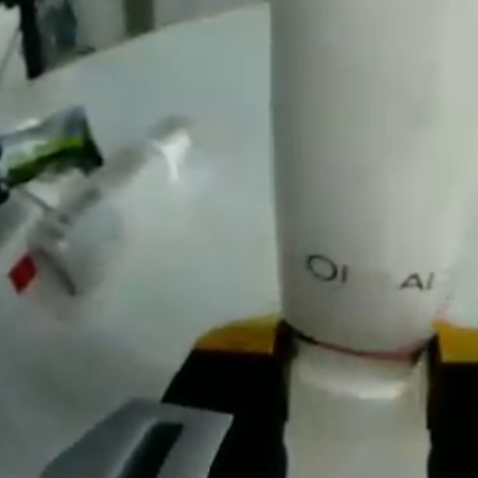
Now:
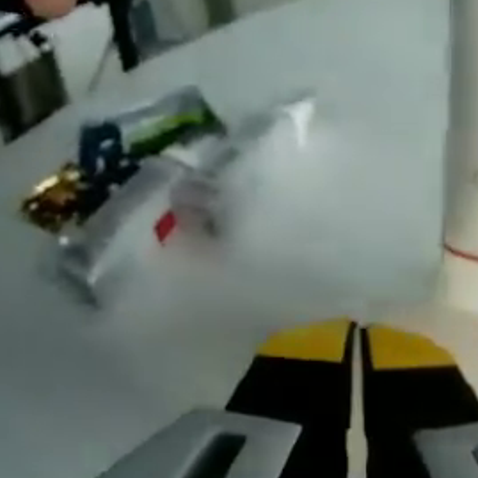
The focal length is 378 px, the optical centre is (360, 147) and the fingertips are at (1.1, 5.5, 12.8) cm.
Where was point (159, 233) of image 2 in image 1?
[16, 282]
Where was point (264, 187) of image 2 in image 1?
[127, 237]
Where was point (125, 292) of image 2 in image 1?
out of view
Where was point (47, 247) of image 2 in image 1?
out of view
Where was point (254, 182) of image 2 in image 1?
[116, 230]
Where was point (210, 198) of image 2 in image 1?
[64, 248]
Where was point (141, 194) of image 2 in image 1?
out of view
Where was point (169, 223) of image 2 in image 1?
[29, 271]
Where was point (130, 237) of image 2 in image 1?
out of view
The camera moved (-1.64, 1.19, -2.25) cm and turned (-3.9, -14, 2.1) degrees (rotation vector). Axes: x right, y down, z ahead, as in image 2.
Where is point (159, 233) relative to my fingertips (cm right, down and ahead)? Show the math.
Match in image 1: (16, 282)
Lens distortion: too large to triangulate
Depth by eye ≈ 15.7 cm
Right of the camera ≈ -9.5 cm
Down from the camera ≈ 4.1 cm
From the fingertips = (right, down, depth) − fingertips = (-9.5, 4.1, 15.7) − (1.1, 5.5, 12.8) = (-10.6, -1.4, 2.9) cm
Between the fingers? no
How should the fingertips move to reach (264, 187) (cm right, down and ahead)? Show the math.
Match in image 1: (127, 237)
Lens distortion: too large to triangulate
Depth by eye ≈ 19.9 cm
Right of the camera ≈ -5.2 cm
Down from the camera ≈ 2.2 cm
From the fingertips = (right, down, depth) − fingertips = (-5.2, 2.2, 19.9) − (1.1, 5.5, 12.8) = (-6.3, -3.3, 7.1) cm
Between the fingers? no
